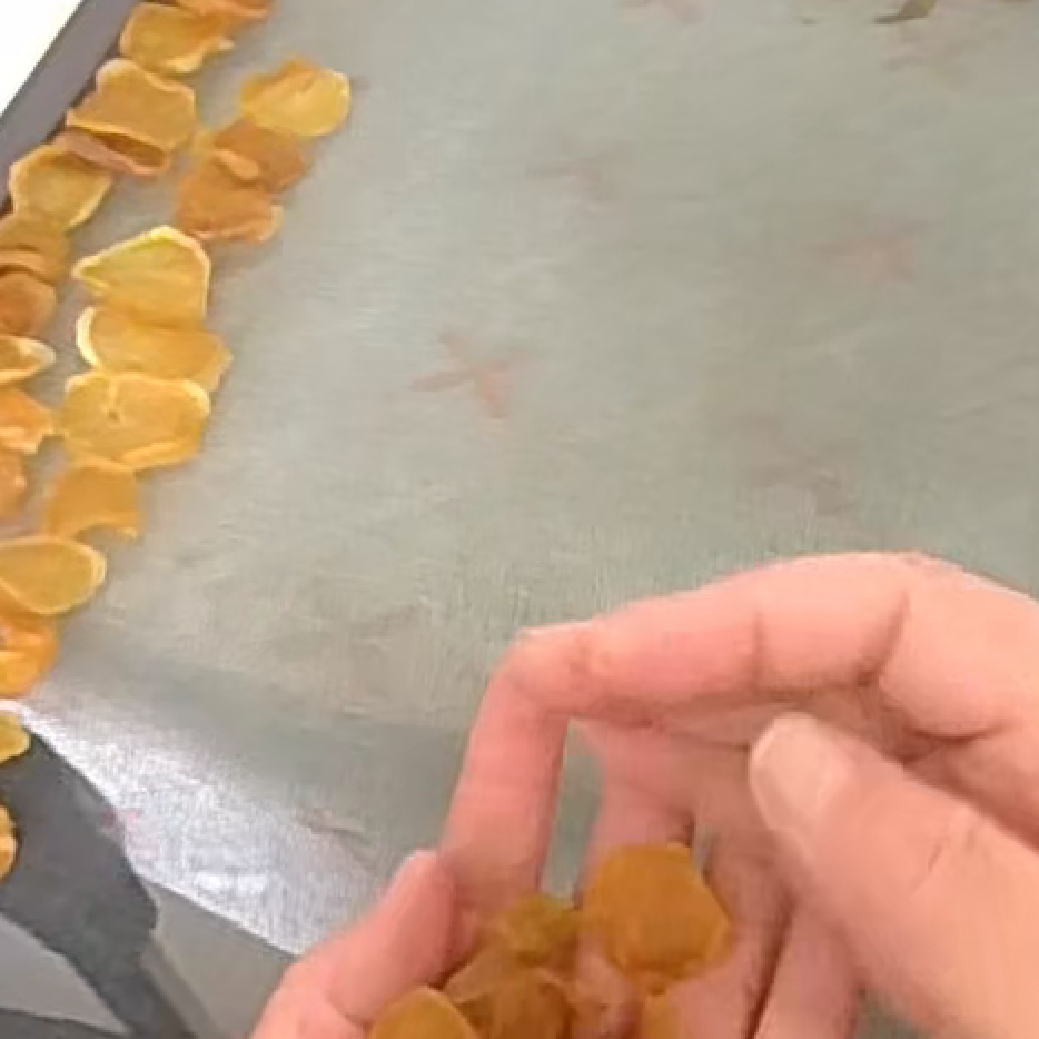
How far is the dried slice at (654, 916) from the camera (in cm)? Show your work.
Endpoints: (579, 920), (729, 920)
True size ~ 2.5 cm
Size in the image = 729 - 579 = 150 px
Focal length ~ 1550 px
Depth = focal length * true size / size in the image = 1550 * 2.5 / 150 = 25.8 cm
